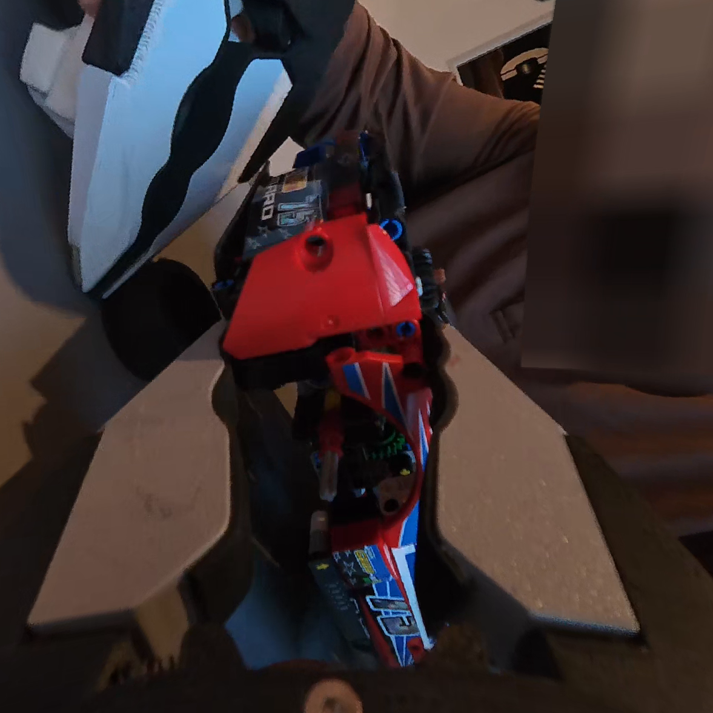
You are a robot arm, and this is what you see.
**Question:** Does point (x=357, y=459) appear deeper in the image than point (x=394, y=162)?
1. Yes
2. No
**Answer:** 2. No

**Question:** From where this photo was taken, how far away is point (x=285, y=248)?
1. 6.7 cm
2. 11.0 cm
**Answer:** 2. 11.0 cm

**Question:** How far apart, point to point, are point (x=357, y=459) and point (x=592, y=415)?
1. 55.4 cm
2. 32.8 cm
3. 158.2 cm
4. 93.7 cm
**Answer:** 2. 32.8 cm

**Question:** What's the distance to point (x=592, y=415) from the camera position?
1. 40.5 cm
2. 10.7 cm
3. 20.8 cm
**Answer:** 1. 40.5 cm

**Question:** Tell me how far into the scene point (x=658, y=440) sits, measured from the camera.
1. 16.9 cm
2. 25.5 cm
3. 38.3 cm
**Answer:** 3. 38.3 cm

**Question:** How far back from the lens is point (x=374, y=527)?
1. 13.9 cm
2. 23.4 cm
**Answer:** 1. 13.9 cm

